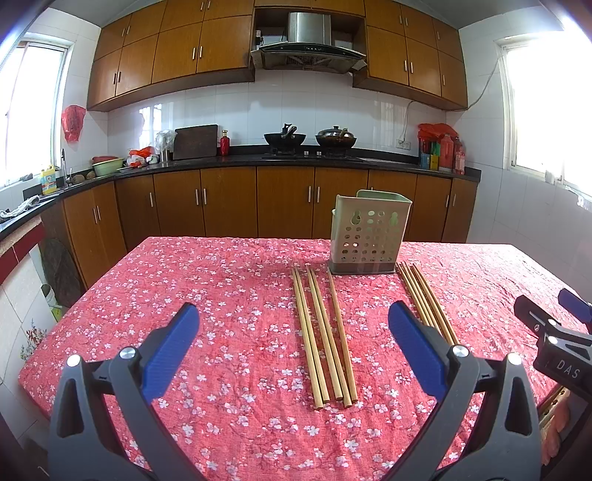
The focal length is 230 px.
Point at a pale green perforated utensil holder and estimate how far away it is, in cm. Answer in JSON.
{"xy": [370, 233], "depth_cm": 37.3}
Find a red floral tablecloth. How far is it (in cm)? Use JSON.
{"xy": [229, 281], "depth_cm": 37.2}
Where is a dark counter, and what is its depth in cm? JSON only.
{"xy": [289, 159], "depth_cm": 141.3}
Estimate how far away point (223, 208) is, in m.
1.478
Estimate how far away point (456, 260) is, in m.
0.463
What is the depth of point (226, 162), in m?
1.363
